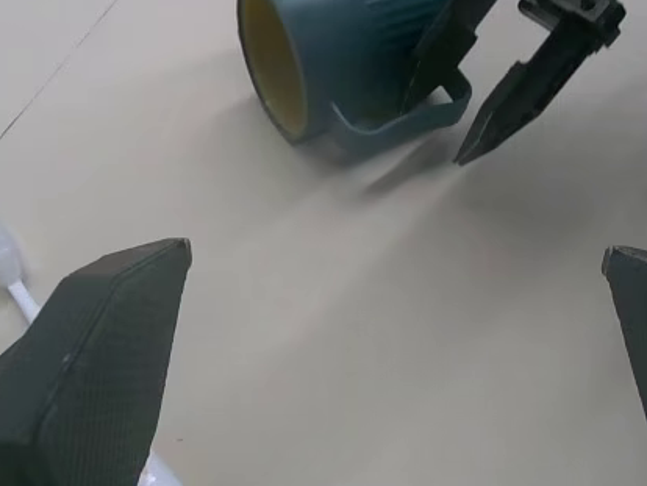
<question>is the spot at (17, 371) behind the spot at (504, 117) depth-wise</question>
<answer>nope</answer>
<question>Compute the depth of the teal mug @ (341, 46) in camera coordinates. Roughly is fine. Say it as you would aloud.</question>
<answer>twenty-seven centimetres</answer>
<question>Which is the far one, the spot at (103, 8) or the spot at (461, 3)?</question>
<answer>the spot at (103, 8)</answer>
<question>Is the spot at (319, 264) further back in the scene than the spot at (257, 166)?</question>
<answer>nope</answer>
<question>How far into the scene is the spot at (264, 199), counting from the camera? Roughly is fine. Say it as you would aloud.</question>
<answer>thirty centimetres</answer>
